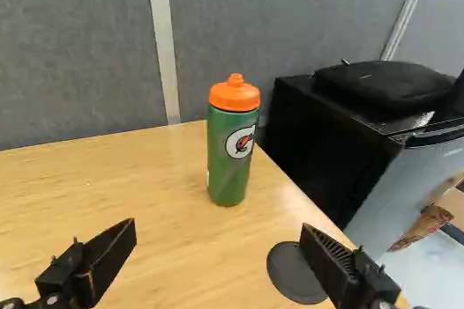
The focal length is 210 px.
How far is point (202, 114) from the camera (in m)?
0.69
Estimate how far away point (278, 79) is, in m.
0.69
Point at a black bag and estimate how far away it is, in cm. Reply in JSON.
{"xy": [394, 85], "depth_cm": 50.4}
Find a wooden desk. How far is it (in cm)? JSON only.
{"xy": [33, 188], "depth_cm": 42.4}
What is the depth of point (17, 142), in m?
0.54
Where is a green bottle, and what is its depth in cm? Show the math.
Pixel: (228, 179)
Opposite edges: (206, 137), (254, 142)
Size in the image = sqrt((254 - 206)^2 + (142 - 137)^2) = 48 px
Physical size: about 7.4 cm
Depth = focal length * physical size / size in the image = 210 * 7.4 / 48 = 32.4 cm
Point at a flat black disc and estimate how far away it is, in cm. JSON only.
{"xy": [295, 272], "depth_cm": 31.9}
